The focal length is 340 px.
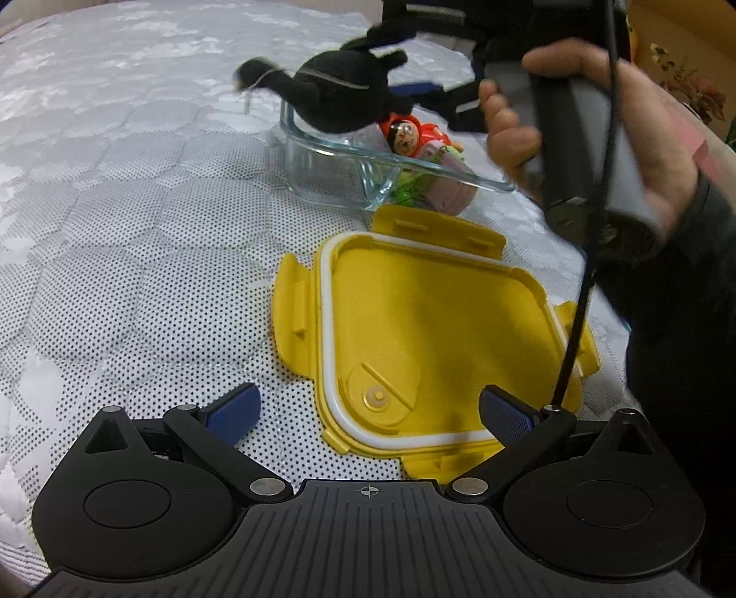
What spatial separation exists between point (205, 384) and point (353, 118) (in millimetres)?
179

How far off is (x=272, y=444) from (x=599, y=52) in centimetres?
22.8

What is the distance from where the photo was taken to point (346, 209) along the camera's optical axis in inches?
9.58

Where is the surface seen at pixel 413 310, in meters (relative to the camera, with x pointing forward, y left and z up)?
(0.206, -0.027, -0.004)

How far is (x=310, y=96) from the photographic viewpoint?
7.18 inches

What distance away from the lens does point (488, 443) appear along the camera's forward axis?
0.545ft

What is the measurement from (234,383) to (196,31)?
68.0 cm

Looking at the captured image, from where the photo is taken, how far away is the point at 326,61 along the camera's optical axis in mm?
179

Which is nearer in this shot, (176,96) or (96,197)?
(96,197)

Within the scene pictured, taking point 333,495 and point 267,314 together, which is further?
point 267,314

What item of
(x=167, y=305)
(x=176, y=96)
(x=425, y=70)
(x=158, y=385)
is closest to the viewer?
(x=158, y=385)

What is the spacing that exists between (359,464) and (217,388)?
73 mm

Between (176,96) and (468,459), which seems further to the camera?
(176,96)

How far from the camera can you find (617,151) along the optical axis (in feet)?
0.29

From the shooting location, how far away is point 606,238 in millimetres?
94

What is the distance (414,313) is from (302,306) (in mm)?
70

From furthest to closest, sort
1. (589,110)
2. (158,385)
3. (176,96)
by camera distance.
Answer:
1. (176,96)
2. (158,385)
3. (589,110)

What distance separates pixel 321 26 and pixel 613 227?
0.93 m

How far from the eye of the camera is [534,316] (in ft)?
0.81

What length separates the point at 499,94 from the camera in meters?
0.14

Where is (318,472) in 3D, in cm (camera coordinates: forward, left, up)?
(13.5, 2.2, -7.3)

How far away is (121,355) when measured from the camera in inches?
5.11

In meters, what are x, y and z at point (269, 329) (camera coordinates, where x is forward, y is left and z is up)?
(0.170, 0.051, -0.013)
